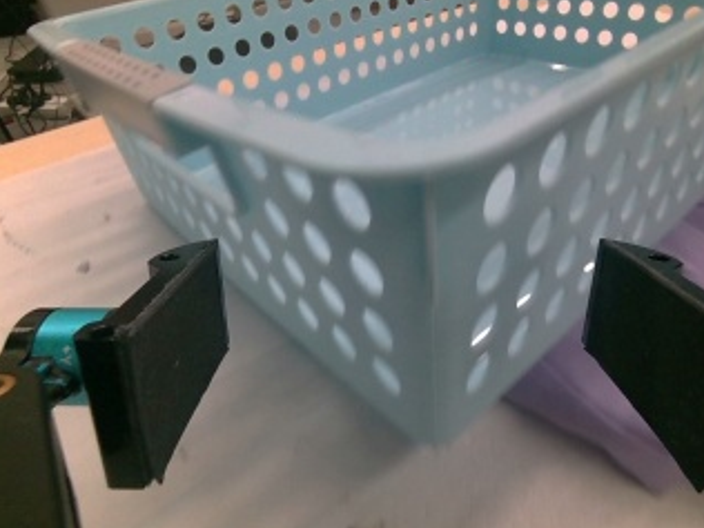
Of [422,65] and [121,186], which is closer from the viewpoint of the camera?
[121,186]

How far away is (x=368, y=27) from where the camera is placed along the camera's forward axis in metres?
0.296

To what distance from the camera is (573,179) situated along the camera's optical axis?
0.312 ft

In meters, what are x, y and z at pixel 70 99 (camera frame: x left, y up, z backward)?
(0.953, 0.558, -1.647)

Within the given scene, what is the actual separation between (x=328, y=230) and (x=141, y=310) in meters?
0.035

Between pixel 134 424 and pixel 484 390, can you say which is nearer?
pixel 134 424

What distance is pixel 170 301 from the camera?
7.9 centimetres

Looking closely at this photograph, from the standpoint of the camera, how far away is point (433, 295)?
8.1 centimetres

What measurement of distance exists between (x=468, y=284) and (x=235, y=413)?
0.110 meters

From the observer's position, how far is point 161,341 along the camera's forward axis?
0.249ft

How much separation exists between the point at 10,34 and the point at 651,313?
8.989ft

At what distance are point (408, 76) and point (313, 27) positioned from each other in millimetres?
80

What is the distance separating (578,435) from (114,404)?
143 millimetres

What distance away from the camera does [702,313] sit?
0.237ft

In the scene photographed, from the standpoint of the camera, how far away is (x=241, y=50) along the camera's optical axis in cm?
25.9

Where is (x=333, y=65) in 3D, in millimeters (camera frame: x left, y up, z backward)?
(11, 119, -291)

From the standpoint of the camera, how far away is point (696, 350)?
2.90 inches

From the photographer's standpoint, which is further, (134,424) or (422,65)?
(422,65)

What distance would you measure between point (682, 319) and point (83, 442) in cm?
17.0

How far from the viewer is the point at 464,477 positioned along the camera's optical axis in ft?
0.487

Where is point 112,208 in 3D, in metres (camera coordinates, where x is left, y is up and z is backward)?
(0.120, 0.028, -0.244)

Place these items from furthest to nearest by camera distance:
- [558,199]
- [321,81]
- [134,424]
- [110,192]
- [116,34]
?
[321,81] > [110,192] > [116,34] > [558,199] > [134,424]

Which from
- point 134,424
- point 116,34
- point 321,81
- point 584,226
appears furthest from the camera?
point 321,81
